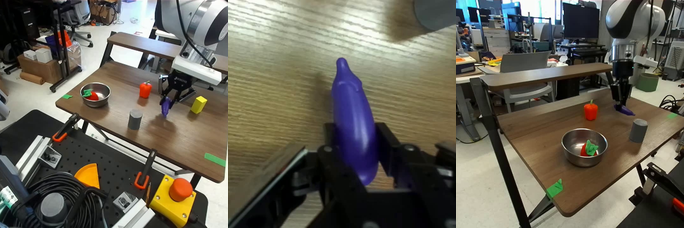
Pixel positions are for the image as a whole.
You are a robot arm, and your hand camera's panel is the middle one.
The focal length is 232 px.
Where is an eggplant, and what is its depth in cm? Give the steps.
Pixel: (354, 117)
Endpoints: (335, 125), (373, 117)
Apparent span = √((373 - 335)² + (125 - 117)²) = 39 px
Physical span ≈ 2.6 cm
Distance from the camera = focal length × physical span / apparent span = 232 × 2.6 / 39 = 15.5 cm
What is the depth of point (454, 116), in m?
0.24
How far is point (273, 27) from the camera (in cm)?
19.5
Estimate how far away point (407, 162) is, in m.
0.11
